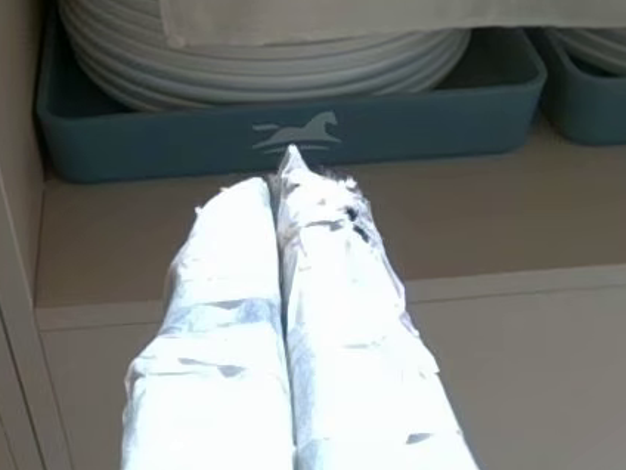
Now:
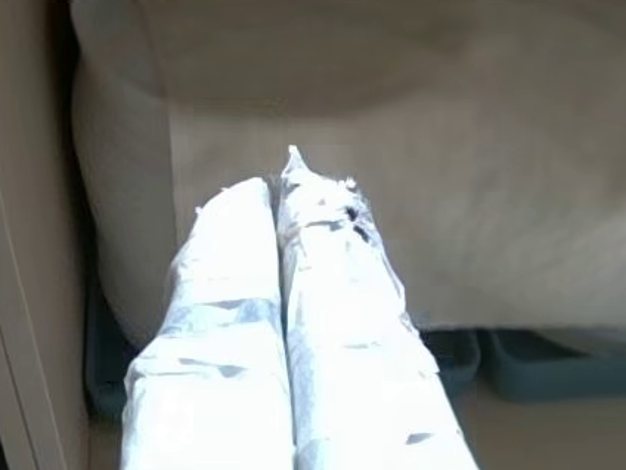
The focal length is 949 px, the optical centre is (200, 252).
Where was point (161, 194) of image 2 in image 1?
out of view
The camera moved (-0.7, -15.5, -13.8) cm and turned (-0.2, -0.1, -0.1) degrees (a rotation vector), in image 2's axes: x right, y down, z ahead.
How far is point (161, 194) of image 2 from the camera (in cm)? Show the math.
In image 1: out of view, so can't triangulate
Depth by eye: about 50.8 cm
